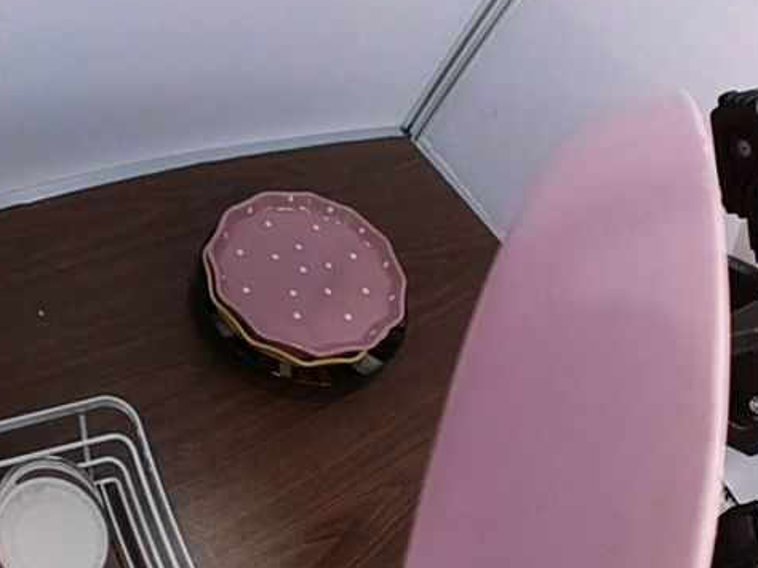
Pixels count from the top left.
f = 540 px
If the camera panned right, would the dish rack near column 152, row 557's distance from the centre of the view grow?
A: yes
B: no
Answer: A
Sweeping your eyes across from the left edge, would the dish rack near column 152, row 557 be seen after or before the midpoint?
A: before
B: after
Answer: A
